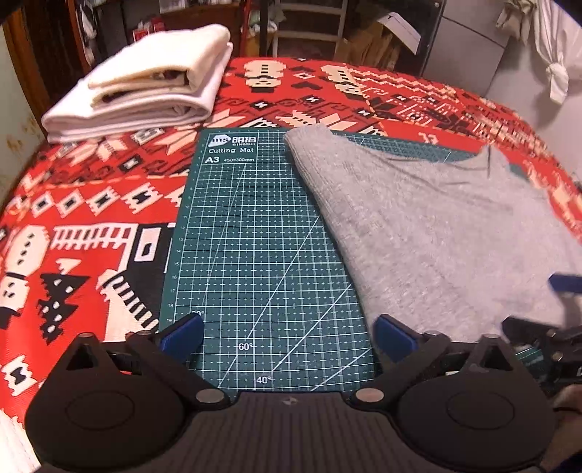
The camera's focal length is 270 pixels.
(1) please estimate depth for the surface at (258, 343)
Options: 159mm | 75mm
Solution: 159mm
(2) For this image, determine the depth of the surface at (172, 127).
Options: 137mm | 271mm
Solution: 271mm
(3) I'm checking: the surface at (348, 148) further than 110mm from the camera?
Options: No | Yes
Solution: Yes
